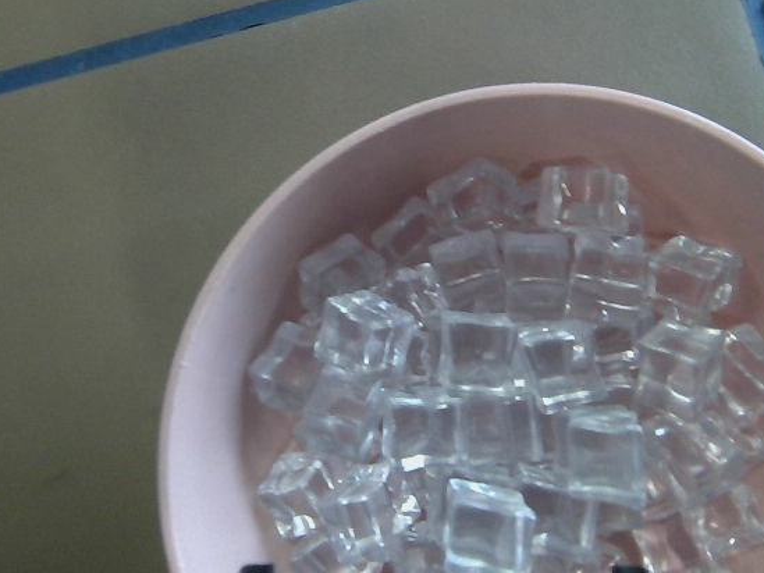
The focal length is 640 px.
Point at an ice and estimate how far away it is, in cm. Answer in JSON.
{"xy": [283, 372], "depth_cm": 21.7}
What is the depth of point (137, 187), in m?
0.278
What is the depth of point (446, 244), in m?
0.221
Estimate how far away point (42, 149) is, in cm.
28.1
